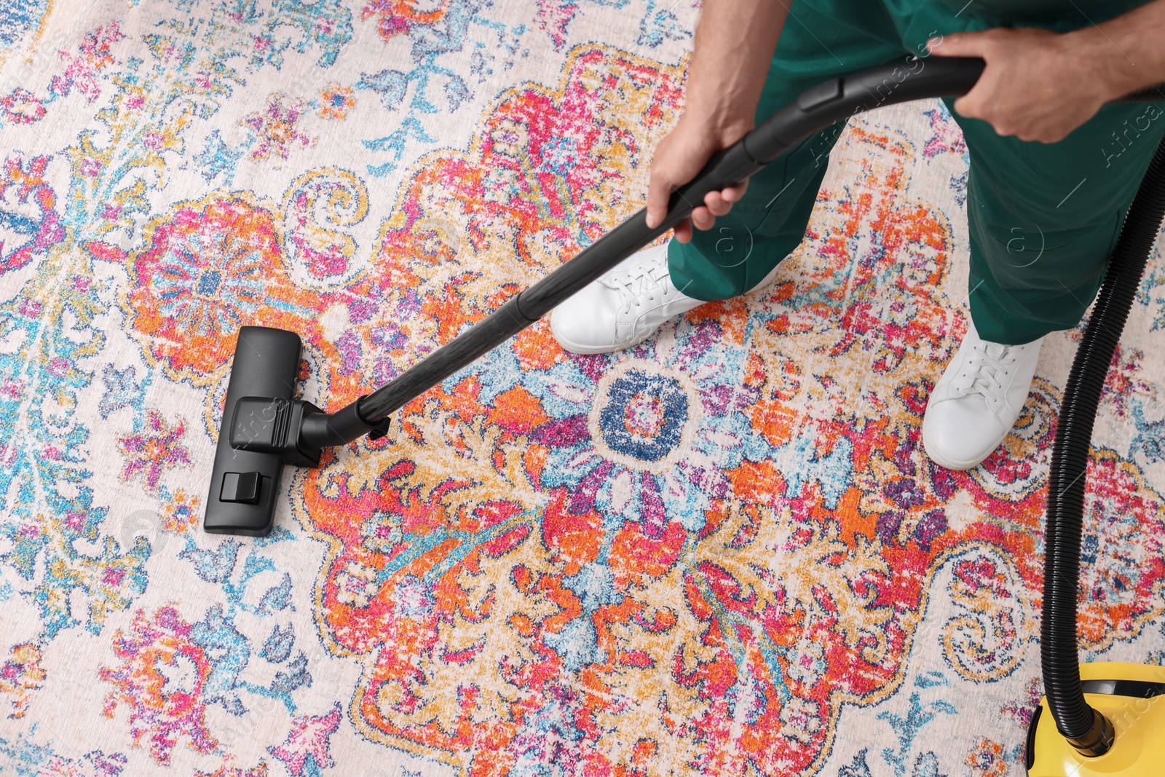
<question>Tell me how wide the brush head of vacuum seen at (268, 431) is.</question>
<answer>around 26.2 centimetres</answer>
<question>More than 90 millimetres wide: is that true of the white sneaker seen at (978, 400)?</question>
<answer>yes</answer>
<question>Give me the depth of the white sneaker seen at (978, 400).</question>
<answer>around 126.1 centimetres</answer>
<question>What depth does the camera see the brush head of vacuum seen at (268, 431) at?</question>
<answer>around 117.8 centimetres</answer>
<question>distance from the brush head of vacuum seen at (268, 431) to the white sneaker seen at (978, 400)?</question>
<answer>around 91.9 centimetres</answer>
